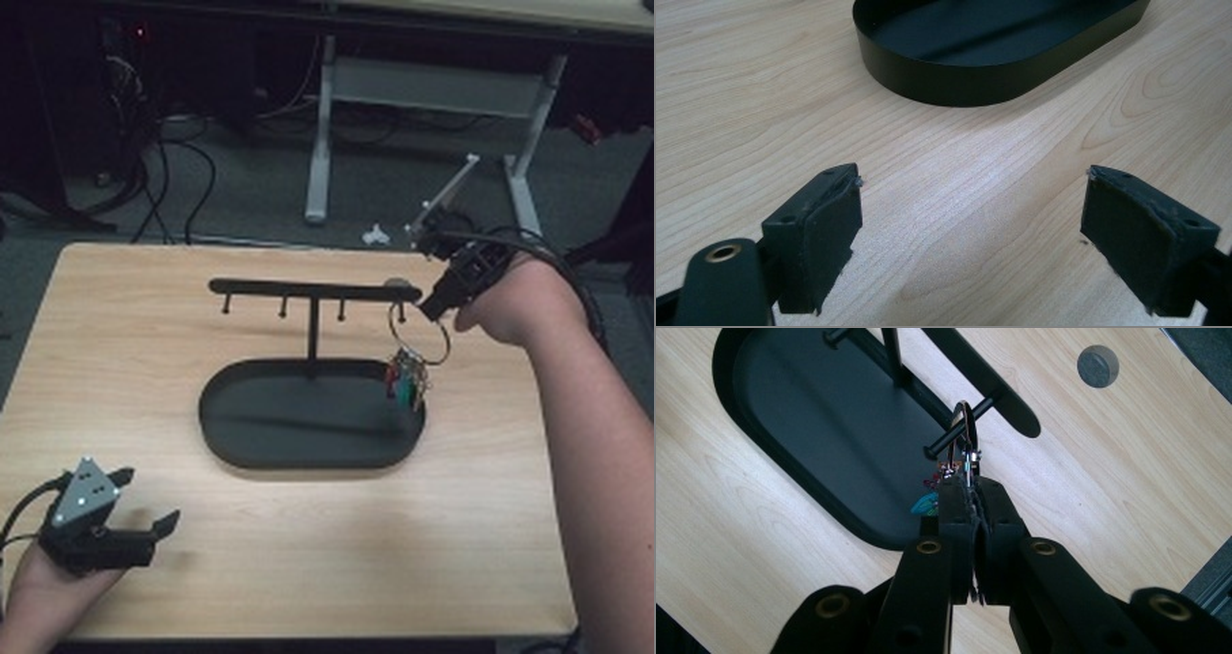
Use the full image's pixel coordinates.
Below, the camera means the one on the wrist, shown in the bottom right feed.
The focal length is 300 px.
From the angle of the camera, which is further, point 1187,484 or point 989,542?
point 1187,484

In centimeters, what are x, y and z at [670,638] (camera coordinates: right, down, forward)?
(-28.3, 15.3, 30.5)

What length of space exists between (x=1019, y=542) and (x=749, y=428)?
0.33 meters

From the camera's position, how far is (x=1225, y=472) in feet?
1.14

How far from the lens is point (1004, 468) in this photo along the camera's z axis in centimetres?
32.9

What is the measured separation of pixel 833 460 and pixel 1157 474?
36.8 centimetres

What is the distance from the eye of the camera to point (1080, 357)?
0.34 metres

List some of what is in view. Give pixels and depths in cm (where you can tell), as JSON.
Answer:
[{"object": "key ring", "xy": [967, 433]}, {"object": "round grey plug", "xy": [1097, 363], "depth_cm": 34.3}]

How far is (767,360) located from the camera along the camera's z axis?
310mm

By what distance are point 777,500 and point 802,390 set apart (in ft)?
0.39

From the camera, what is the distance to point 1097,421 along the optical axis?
0.34 meters

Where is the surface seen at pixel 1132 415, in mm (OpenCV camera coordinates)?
(218, -87, 339)

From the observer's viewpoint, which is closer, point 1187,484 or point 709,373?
point 709,373

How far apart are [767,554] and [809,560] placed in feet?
0.15

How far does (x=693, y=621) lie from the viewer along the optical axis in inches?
12.02

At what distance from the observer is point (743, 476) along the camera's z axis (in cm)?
31.0

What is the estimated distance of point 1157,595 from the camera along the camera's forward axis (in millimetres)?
59

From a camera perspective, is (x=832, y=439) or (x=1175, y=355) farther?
(x=1175, y=355)
